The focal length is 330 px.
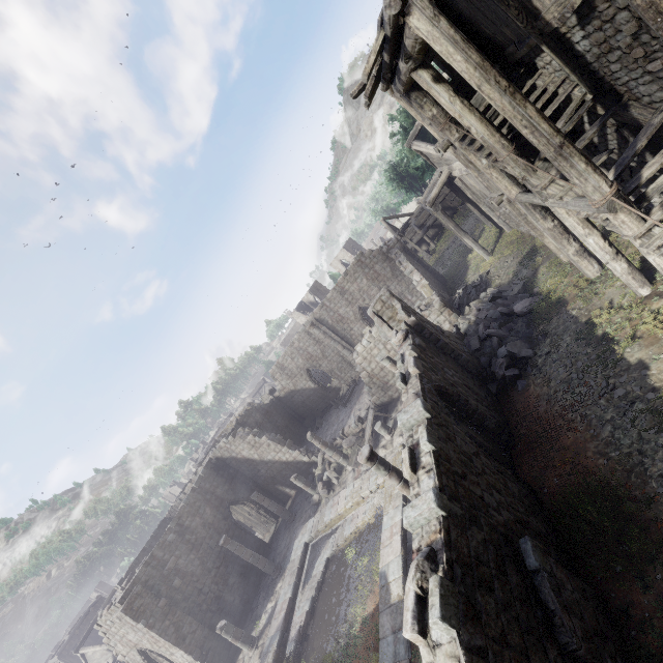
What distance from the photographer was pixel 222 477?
25125mm

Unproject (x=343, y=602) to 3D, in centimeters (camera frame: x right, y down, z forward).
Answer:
(48, 1099, 1345)

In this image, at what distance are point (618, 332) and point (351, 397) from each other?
2116 centimetres

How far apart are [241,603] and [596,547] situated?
21.0 meters

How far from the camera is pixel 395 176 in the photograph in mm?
50156

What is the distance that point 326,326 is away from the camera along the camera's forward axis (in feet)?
98.3

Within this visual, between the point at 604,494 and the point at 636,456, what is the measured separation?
1.10 m

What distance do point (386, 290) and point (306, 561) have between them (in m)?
15.3

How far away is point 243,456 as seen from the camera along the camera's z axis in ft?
82.4

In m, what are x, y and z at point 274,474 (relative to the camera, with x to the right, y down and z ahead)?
(-4.38, 10.94, 25.28)

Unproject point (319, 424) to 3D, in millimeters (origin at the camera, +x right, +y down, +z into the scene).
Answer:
(-1110, 8635, 30875)

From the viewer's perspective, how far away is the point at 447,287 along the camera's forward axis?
26.3 m

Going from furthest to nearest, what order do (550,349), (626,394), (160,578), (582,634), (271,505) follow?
1. (271,505)
2. (160,578)
3. (550,349)
4. (626,394)
5. (582,634)

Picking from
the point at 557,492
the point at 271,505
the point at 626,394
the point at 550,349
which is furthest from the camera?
the point at 271,505

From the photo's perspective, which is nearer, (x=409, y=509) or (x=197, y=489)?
(x=409, y=509)

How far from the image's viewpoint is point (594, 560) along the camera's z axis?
662 cm

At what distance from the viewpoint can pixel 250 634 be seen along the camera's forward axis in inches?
664

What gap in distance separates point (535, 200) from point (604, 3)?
13.6 feet

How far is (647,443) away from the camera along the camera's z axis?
275 inches

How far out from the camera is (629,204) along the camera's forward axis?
634 cm

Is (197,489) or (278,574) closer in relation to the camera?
(278,574)

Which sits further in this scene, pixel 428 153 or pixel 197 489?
pixel 197 489

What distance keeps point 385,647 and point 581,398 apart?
9.20 meters
